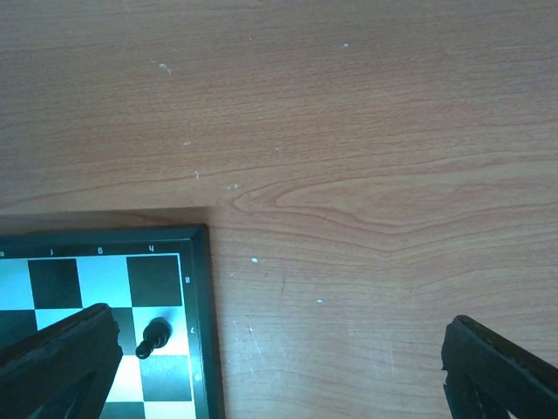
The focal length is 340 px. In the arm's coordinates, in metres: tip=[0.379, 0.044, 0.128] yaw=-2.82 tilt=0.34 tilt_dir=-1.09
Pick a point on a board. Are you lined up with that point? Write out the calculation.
Board: pixel (150, 274)
Spot straight below the gripper: (295, 242)
Error right in the picture ~ -0.085 m
Error up in the picture ~ -0.018 m
Picture right, in the arm's axes = (cos(yaw), sin(yaw)) = (cos(-2.82), sin(-2.82)) = (-0.949, -0.316)
Picture up, in the arm's axes = (-sin(yaw), cos(yaw)) = (0.316, -0.949)
Move = error right * picture right + error up * picture up = -0.085 * (-0.949, -0.316) + (-0.018) * (0.316, -0.949) = (0.075, 0.044) m
Goal = tip + move = (0.379, 0.044) + (0.075, 0.044) = (0.454, 0.088) m
Length of the move = sqrt(0.075**2 + 0.044**2) = 0.087 m
Lined up (within 0.02 m)? 0.087 >= 0.02, so no
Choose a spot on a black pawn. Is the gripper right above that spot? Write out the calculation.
Black pawn: pixel (158, 331)
Spot straight below the gripper: (295, 242)
Error right in the picture ~ -0.080 m
Error up in the picture ~ -0.051 m
Picture right, in the arm's axes = (cos(yaw), sin(yaw)) = (cos(-2.82), sin(-2.82)) = (-0.949, -0.316)
Picture up, in the arm's axes = (-sin(yaw), cos(yaw)) = (0.316, -0.949)
Move = error right * picture right + error up * picture up = -0.080 * (-0.949, -0.316) + (-0.051) * (0.316, -0.949) = (0.060, 0.074) m
Goal = tip + move = (0.379, 0.044) + (0.060, 0.074) = (0.439, 0.118) m
Length of the move = sqrt(0.060**2 + 0.074**2) = 0.095 m
Lined up (within 0.02 m)? 0.095 >= 0.02, so no
